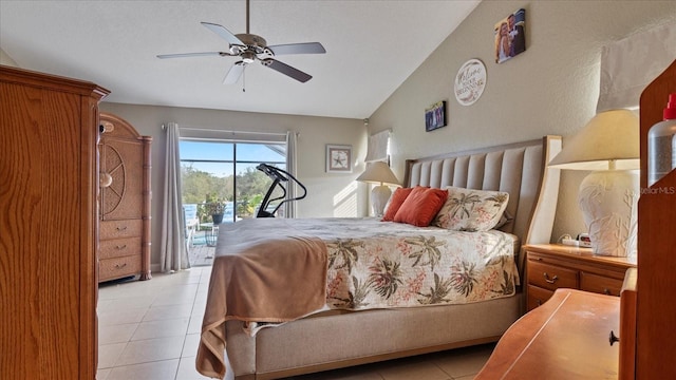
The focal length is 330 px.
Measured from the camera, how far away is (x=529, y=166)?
2.42 m

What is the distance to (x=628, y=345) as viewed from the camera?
1.58 feet

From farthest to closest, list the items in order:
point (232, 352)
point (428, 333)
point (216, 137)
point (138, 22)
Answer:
point (216, 137), point (138, 22), point (428, 333), point (232, 352)

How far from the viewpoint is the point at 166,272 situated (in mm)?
4492

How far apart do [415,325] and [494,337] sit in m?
0.63

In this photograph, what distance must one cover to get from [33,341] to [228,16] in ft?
9.38

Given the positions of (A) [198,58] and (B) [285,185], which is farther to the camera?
(B) [285,185]

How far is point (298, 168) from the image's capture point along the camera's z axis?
5.20 m

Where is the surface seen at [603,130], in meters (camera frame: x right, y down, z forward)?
(1.39, -0.31, 1.73)

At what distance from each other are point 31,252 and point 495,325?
2368 millimetres

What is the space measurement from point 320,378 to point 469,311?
100 centimetres

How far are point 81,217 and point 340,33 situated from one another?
301cm

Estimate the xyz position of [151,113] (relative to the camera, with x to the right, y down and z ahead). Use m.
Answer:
(-2.59, -1.06, 4.60)

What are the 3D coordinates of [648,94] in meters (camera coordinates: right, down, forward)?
(0.48, -0.15, 0.51)

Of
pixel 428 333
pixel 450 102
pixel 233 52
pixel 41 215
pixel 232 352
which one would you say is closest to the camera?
pixel 41 215

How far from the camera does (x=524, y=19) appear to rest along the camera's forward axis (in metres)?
2.59

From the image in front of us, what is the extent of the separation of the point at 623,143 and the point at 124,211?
4.73 m

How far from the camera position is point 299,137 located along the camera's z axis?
522cm

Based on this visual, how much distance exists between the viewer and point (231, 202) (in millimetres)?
5145

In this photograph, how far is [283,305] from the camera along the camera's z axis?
1676mm

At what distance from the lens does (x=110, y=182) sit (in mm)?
3678

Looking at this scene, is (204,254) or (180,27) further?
(204,254)

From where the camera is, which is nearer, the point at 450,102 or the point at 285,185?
the point at 450,102
